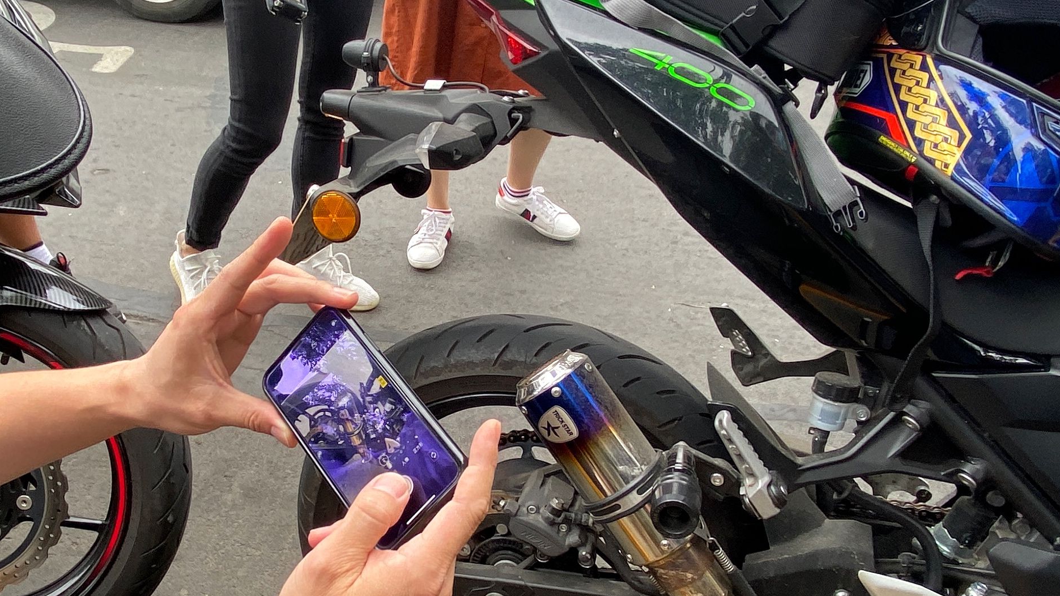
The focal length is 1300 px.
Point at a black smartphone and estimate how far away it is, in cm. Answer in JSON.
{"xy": [361, 420], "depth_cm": 90.3}
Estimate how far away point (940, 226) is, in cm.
96.0
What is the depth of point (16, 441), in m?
0.924
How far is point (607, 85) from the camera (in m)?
0.962
